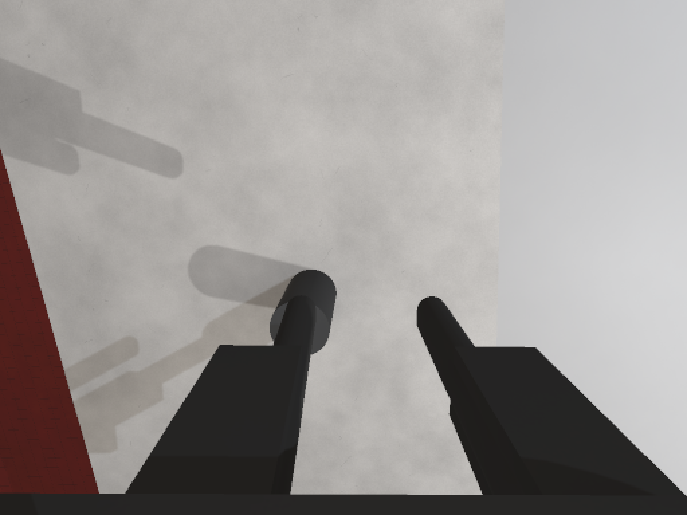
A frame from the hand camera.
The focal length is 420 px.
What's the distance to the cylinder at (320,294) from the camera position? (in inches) around 9.5in
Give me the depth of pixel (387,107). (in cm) around 24.9cm
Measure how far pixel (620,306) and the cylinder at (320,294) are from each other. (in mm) around 199mm
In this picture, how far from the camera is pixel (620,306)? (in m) around 0.276m
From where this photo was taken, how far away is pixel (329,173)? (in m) around 0.261m
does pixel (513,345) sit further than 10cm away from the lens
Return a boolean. true
